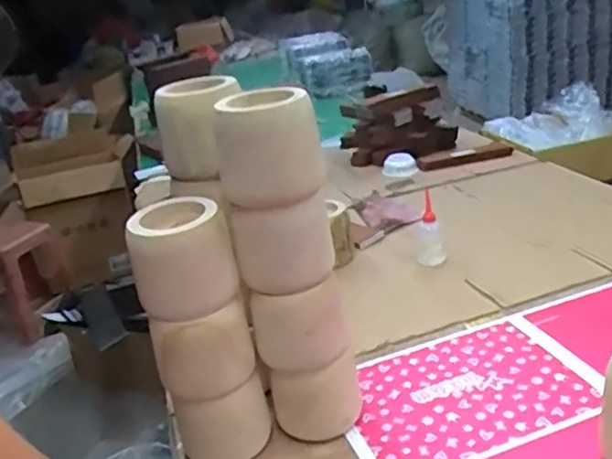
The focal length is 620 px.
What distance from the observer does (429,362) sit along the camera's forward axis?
110.7cm

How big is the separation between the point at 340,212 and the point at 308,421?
2.063 ft

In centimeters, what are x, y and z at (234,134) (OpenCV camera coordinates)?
(-9.3, -12.4, 81.5)

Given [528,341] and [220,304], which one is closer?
[220,304]

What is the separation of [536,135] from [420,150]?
0.471 meters

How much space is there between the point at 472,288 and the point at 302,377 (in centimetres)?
60.3

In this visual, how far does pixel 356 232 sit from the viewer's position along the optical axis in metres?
1.620

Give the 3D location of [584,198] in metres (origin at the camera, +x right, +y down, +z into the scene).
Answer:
(0.676, -0.075, 1.513)

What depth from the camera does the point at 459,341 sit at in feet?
3.790

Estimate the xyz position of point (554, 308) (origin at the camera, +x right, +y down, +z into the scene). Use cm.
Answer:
(48.4, 15.4, 121.1)

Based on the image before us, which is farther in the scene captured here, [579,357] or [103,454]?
[103,454]

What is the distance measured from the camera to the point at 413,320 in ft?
4.769

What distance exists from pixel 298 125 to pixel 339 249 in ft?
2.398

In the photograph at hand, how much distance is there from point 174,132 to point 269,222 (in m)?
0.225

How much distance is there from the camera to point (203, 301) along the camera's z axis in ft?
2.811

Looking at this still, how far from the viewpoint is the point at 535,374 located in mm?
1034

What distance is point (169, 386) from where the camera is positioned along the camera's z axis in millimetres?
881

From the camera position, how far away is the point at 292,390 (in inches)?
36.67

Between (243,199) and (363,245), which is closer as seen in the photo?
(243,199)

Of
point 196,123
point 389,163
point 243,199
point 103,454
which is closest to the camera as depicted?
point 243,199

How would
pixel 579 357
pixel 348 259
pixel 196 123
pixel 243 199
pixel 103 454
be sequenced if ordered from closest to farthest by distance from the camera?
1. pixel 243 199
2. pixel 196 123
3. pixel 579 357
4. pixel 348 259
5. pixel 103 454

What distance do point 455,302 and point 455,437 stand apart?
1.785ft

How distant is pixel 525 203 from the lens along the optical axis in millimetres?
1605
